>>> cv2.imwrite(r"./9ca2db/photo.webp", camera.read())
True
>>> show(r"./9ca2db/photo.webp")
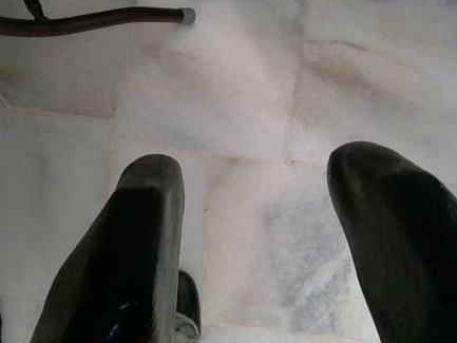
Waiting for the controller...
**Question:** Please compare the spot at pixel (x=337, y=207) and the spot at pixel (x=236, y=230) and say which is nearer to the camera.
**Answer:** spot at pixel (x=337, y=207)

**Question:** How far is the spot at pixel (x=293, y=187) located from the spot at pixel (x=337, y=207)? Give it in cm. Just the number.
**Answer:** 57.6

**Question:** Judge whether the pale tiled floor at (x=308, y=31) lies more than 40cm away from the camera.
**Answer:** Yes

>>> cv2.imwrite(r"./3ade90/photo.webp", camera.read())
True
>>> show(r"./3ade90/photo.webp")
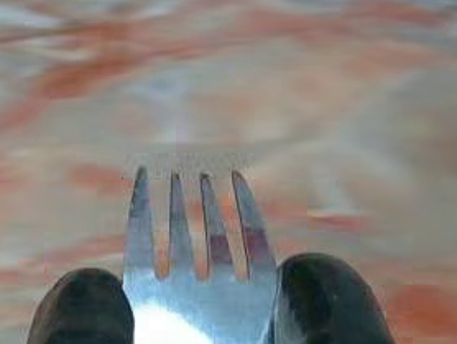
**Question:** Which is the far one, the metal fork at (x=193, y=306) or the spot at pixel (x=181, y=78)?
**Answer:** spot at pixel (x=181, y=78)

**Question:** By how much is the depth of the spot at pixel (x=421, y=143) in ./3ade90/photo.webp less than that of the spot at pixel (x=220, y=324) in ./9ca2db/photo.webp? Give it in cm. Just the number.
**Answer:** 33.0

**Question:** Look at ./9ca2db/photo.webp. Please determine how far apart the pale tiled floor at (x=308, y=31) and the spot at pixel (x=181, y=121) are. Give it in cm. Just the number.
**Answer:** 25.1

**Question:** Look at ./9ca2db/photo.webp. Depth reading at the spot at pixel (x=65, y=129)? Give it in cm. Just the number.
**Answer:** 65.4

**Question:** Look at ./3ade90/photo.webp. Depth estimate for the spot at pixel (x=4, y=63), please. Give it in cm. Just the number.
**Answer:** 33.0

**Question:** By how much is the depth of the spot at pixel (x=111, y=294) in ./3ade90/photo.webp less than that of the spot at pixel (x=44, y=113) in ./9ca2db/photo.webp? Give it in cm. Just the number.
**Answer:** 56.5

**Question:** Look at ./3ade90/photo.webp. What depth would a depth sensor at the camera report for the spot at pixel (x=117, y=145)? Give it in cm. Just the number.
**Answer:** 28.3

